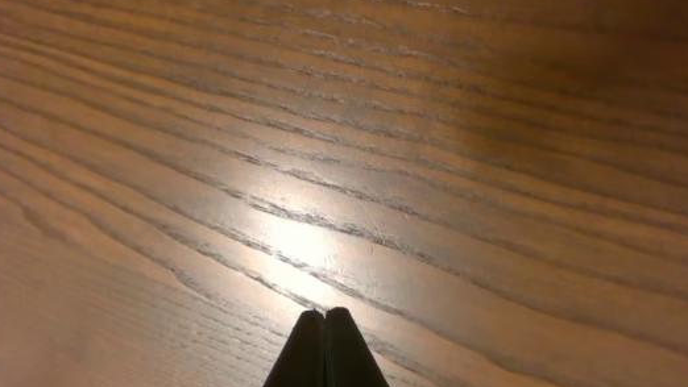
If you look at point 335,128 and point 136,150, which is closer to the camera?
point 335,128

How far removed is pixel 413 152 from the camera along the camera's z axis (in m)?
0.135

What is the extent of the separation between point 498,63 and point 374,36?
1.41 inches

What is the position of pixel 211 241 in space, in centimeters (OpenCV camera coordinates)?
(-5.4, 2.0, 17.2)

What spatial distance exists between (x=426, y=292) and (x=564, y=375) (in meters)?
0.051

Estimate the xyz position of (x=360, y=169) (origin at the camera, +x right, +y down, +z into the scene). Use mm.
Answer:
(5, -8, 142)

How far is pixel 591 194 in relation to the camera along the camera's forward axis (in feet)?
0.407

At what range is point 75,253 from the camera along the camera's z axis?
0.200 meters

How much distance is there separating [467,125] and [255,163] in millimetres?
74

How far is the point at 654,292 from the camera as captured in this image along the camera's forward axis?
128 mm

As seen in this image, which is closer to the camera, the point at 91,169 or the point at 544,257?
the point at 544,257

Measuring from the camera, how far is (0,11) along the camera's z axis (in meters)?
0.166

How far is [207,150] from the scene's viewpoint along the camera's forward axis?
15.7 cm

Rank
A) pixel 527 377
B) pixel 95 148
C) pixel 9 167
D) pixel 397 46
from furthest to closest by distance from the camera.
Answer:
pixel 9 167
pixel 95 148
pixel 527 377
pixel 397 46

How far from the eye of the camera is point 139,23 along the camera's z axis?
0.148 m

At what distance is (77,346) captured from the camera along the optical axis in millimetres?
225

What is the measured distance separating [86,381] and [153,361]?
6.0 cm

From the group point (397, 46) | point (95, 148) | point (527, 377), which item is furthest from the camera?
point (95, 148)

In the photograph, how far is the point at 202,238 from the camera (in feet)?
0.567

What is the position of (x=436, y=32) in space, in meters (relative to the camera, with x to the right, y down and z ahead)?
(0.026, -0.046, 0.121)

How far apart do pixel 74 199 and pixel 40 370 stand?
0.132 metres

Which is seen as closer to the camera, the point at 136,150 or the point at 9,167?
the point at 136,150

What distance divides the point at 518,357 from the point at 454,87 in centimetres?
9.3
